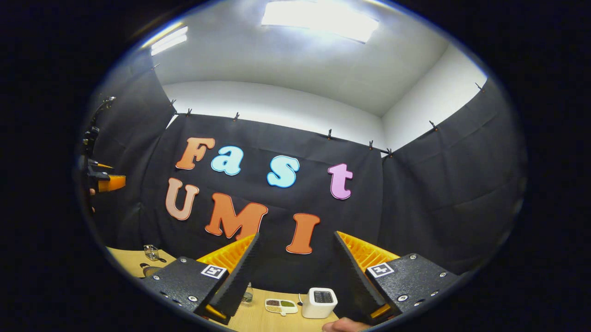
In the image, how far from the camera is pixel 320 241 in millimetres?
784

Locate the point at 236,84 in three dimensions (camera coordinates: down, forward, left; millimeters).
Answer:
(-2063, 2451, 1266)

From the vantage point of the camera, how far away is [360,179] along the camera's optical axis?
100.4cm

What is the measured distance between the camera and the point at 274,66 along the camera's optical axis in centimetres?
215.6

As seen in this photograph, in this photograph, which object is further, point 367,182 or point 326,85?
point 326,85

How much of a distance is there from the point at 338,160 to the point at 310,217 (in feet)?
1.614

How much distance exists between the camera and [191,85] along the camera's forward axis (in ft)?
7.177

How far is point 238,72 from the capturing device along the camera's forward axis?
2.288m

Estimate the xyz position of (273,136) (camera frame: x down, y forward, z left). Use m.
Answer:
(-0.271, 1.033, 0.164)

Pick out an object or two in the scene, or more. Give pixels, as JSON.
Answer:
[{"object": "small sectioned dish", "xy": [280, 305]}, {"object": "little glass jar", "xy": [151, 252]}]

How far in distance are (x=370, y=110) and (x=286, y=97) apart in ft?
6.362

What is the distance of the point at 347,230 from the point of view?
83.3cm

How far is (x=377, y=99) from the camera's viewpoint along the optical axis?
8.194ft

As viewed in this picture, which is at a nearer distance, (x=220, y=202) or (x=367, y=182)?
(x=220, y=202)

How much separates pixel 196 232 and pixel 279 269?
0.550 meters

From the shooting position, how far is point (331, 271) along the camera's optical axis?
27.72 inches

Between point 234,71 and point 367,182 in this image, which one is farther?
point 234,71

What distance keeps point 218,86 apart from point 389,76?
11.326 ft
